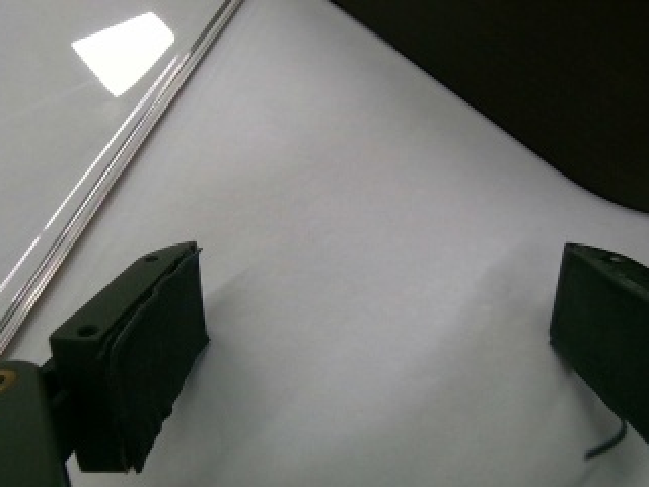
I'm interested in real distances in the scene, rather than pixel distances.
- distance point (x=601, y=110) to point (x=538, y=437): 3 inches.
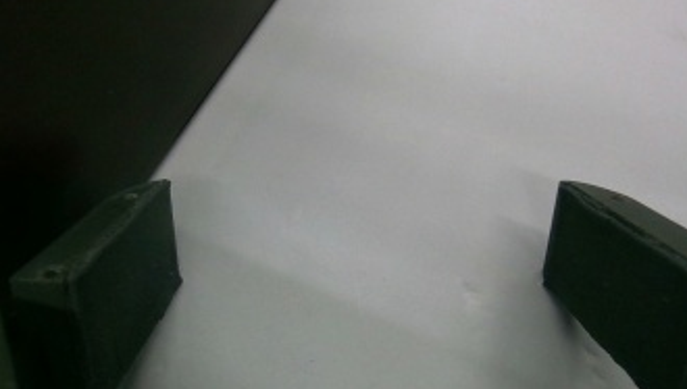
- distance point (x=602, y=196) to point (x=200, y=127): 5 inches.
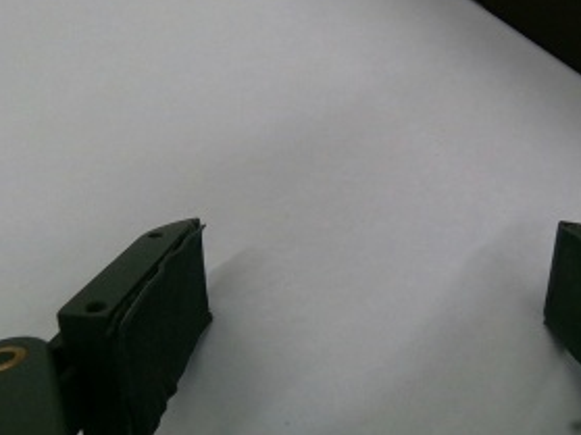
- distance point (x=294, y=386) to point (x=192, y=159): 3 inches.
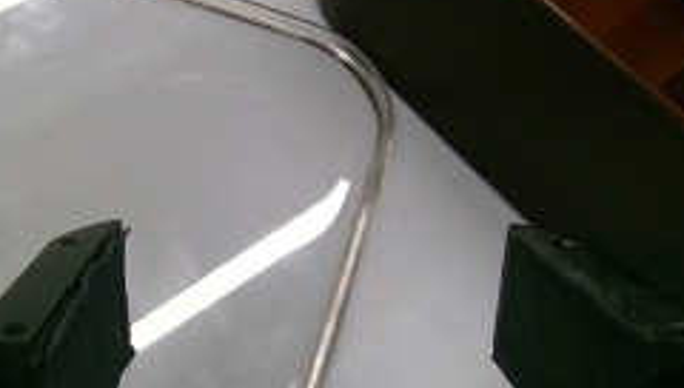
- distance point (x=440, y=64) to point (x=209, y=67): 3 inches.
